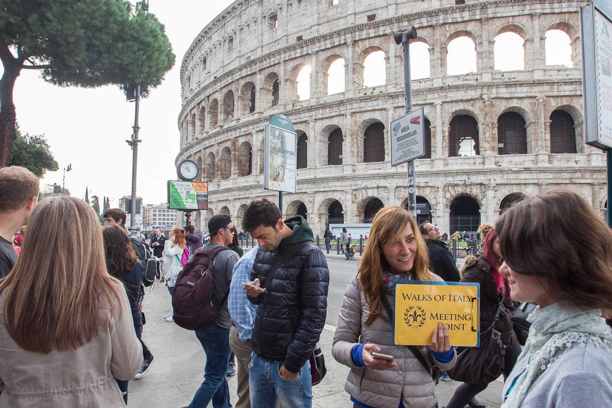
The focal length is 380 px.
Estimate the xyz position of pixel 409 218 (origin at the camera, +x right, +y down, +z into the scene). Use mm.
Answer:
(566, 77, 2034)

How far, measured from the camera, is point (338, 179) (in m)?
26.1

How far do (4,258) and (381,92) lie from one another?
2505cm

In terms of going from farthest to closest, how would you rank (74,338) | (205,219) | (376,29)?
(205,219) → (376,29) → (74,338)

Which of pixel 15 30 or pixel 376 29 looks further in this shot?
pixel 376 29

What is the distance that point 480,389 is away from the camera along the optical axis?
120 inches

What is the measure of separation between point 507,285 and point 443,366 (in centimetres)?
175

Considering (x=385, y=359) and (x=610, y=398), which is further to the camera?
(x=385, y=359)

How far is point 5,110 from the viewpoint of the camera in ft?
50.2

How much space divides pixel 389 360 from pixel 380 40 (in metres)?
27.1

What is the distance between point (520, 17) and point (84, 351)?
1101 inches

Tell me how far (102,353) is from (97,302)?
22cm

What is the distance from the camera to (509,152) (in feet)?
76.3

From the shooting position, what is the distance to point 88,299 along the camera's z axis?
1.66 m

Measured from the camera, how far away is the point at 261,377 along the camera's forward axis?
2.60 meters

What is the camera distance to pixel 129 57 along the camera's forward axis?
1583 centimetres

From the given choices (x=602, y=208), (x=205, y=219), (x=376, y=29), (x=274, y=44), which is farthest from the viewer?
(x=205, y=219)

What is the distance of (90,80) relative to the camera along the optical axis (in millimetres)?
16455

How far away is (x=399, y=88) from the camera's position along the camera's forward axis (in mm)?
24459

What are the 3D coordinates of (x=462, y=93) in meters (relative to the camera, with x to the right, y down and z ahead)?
(9.71, -6.86, 23.10)

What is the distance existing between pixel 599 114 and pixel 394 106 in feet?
70.1

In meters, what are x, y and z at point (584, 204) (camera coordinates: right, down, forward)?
(0.87, 0.00, 1.13)

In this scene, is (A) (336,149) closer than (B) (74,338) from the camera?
No
